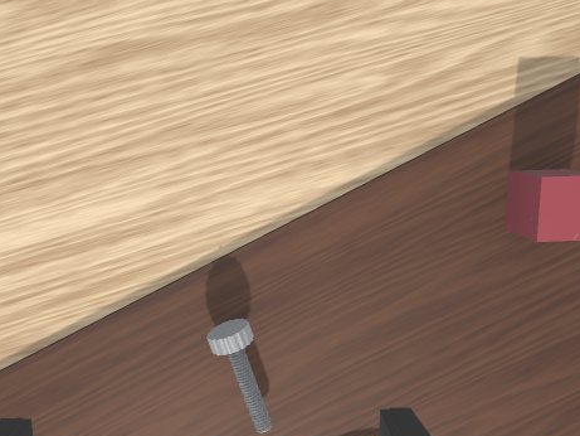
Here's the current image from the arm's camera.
Query: Has the cube @ 555,204 got more than 540 mm of space between it and the camera? (yes/no)
Result: no
Query: In this photo, does the bolt @ 233,344 lie less than 100 mm from the point the shot was taken from? (yes/no)
Result: no
Query: Is the point at 204,3 further back in the scene than the point at 506,401? (yes/no)
Result: no
Query: Tell me how far into the scene the point at 366,187 sits, measured from the camera. (in mm) Just the number.
Result: 242
Query: Depth of the point at 547,424 from the viewer (mm)? Just the number.
Result: 273
Query: depth of the point at 541,319
(in mm) Just the number.
Result: 262
